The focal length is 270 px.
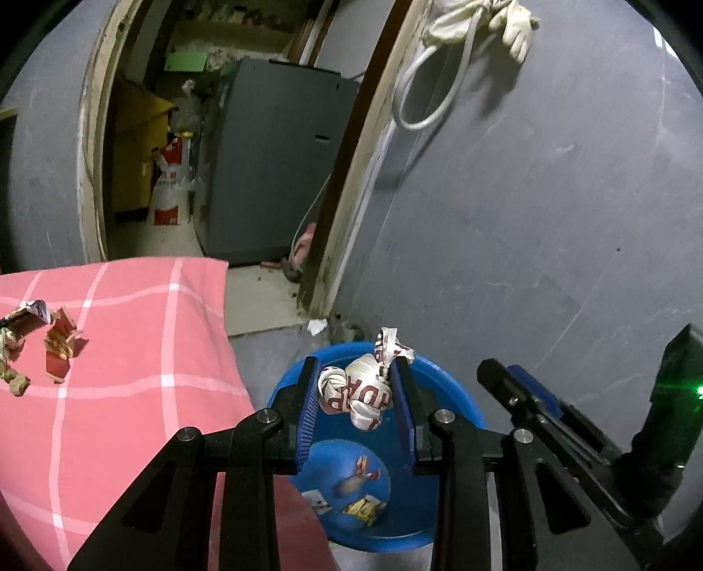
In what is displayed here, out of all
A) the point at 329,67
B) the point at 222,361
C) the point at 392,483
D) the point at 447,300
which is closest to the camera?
the point at 222,361

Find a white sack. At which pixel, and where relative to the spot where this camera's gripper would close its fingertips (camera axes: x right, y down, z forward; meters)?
(169, 185), offset (-0.953, -0.609, 0.943)

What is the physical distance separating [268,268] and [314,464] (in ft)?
2.975

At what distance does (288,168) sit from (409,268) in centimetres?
59.8

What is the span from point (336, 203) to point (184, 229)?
37.41 inches

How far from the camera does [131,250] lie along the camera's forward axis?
0.938 meters

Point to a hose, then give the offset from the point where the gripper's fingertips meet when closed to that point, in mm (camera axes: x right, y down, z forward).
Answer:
(400,93), offset (101, -468, 320)

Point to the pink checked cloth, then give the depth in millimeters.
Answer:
[132, 395], 127 millimeters

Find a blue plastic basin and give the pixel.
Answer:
(457, 409)

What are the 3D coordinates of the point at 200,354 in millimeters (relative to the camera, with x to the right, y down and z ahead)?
(-115, 44, 176)

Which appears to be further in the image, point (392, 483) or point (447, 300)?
point (447, 300)

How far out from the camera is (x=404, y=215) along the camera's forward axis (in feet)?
2.485

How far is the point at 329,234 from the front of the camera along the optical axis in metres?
0.830

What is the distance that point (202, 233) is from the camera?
1021 mm

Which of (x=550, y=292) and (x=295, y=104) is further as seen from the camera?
(x=295, y=104)

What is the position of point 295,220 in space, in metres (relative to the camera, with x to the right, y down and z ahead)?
(-0.246, -0.318, 1.095)

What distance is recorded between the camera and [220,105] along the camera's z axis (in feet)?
2.279

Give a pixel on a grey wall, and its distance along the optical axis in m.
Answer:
[549, 220], 0.427 m

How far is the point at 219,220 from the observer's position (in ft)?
2.936

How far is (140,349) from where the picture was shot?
15.5cm

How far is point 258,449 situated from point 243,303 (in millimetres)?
974

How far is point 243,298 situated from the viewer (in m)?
0.975
